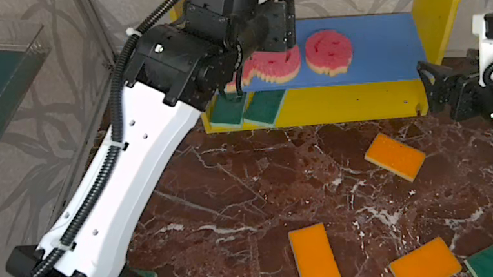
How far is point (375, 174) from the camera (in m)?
1.017
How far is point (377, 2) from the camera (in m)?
1.172
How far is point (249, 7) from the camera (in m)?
0.498
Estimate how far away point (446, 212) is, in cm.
96.0
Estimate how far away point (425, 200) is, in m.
0.979
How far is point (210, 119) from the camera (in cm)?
107.3
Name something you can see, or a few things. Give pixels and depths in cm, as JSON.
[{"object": "green sponge", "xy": [263, 111], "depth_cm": 109.5}]
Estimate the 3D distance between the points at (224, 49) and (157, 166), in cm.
13.3
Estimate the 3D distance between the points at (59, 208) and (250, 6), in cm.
78.2
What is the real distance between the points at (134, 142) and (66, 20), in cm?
79.0
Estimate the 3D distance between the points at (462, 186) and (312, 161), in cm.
32.1
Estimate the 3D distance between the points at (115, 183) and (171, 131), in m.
0.066
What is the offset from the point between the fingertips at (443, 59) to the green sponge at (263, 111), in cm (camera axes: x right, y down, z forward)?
-31.0, 8.8, 39.2
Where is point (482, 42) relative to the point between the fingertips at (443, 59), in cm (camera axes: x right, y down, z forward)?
2.0, -1.3, -10.9
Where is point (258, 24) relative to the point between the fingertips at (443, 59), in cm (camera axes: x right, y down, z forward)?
-25.8, -3.2, -13.1
